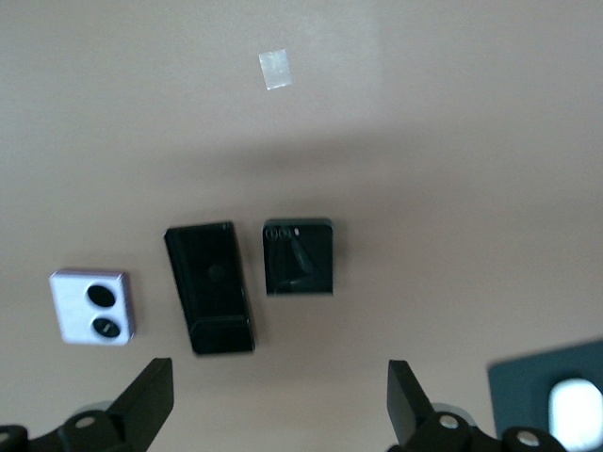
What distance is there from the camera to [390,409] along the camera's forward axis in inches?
5.65

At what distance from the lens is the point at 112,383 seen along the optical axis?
1.493ft

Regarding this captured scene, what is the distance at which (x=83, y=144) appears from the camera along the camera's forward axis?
35.4 centimetres

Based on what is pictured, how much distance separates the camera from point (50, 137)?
0.351 m

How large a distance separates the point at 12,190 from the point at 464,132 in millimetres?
455

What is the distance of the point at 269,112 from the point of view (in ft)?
1.126

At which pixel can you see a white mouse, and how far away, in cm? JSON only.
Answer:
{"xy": [575, 406], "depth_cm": 44.3}

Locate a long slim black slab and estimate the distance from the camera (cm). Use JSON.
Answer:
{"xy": [209, 287], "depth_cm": 39.8}

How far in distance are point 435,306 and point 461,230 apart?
94 millimetres

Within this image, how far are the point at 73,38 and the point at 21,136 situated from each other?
10.9cm

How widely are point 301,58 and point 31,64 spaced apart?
0.799 ft

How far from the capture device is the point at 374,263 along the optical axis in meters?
0.397

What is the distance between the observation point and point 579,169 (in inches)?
14.15

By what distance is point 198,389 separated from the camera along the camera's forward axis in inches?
18.01

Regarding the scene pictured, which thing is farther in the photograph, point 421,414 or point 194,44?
point 194,44

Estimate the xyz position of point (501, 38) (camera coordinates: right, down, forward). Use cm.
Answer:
(17.4, -17.0, 31.9)

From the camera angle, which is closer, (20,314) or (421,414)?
(421,414)

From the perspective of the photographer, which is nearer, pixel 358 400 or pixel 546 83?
pixel 546 83

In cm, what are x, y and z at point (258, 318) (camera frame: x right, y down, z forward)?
(-5.3, 10.3, 42.3)

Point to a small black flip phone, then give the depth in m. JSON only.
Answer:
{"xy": [299, 257], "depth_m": 0.377}
